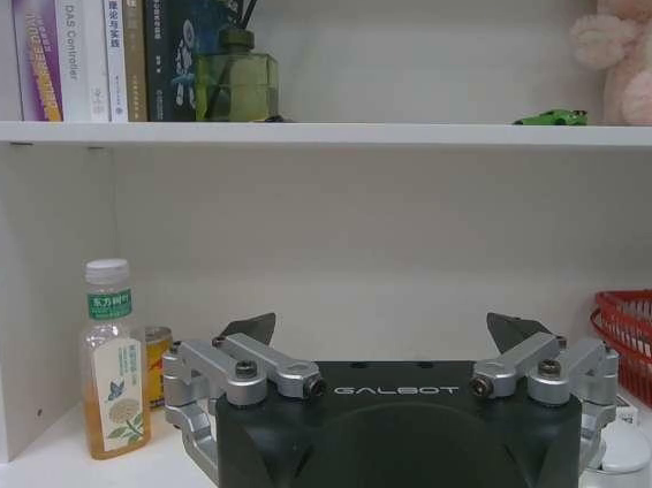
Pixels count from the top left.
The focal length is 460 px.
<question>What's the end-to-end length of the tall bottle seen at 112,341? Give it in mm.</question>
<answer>207 mm or so.</answer>
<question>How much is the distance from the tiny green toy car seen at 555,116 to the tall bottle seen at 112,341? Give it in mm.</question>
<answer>About 529 mm, straight-line.</answer>
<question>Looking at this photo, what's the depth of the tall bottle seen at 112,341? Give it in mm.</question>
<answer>I'd say 463 mm.</answer>
